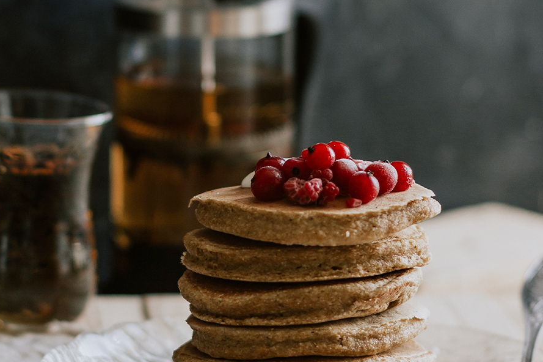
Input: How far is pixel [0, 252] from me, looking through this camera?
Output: 645 millimeters
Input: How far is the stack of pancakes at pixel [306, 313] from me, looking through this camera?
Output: 493 millimeters
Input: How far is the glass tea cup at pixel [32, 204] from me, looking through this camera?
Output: 641 millimeters
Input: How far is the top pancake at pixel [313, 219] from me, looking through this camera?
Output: 483 millimeters
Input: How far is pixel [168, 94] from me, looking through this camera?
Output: 815 millimeters
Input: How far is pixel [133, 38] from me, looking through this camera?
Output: 834 millimeters
